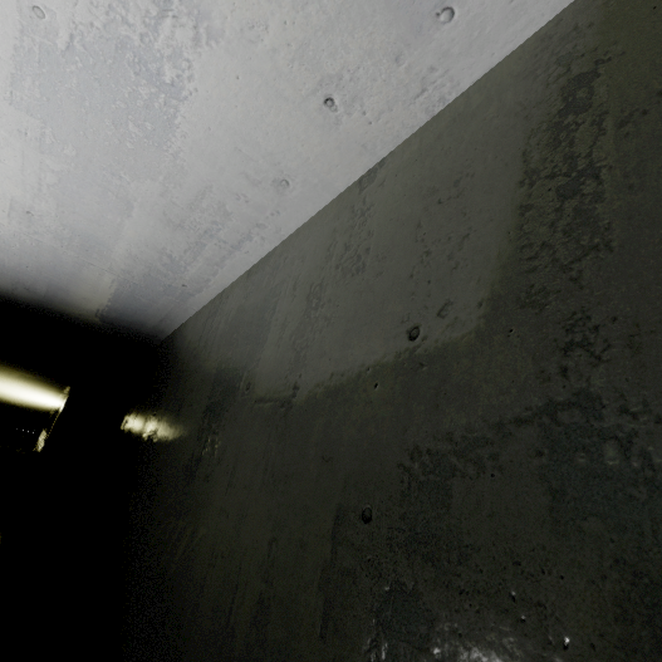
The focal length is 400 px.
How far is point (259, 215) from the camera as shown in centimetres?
224

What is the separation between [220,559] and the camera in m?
1.46

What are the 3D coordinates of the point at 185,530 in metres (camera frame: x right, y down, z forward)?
(-0.68, 0.93, 1.82)

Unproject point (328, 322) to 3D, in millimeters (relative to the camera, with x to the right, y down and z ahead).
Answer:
(-11, -31, 1533)

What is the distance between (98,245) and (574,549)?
3.14 m

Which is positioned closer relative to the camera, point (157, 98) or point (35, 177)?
point (157, 98)

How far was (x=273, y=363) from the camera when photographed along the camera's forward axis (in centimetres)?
178

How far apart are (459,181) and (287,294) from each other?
996 millimetres

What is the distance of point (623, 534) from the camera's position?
22.5 inches

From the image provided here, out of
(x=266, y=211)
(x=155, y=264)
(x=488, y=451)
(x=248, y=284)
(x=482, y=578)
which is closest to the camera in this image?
(x=482, y=578)

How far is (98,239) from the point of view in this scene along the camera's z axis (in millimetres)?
2766

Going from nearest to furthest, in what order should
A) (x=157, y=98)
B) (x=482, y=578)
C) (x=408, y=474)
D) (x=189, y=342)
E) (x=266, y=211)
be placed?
(x=482, y=578) < (x=408, y=474) < (x=157, y=98) < (x=266, y=211) < (x=189, y=342)

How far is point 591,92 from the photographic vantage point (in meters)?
0.97

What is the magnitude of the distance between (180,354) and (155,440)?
29.2 inches

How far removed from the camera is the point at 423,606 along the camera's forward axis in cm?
76

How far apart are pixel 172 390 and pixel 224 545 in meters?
1.82

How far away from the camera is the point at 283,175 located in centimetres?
195

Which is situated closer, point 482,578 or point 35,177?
point 482,578

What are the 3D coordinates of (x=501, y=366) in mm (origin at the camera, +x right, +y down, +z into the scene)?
(362, 76, 851)

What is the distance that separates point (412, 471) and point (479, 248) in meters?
0.59

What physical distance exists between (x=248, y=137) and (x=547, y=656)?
6.32 feet

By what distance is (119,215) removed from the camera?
2477 millimetres

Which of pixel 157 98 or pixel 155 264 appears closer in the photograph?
pixel 157 98
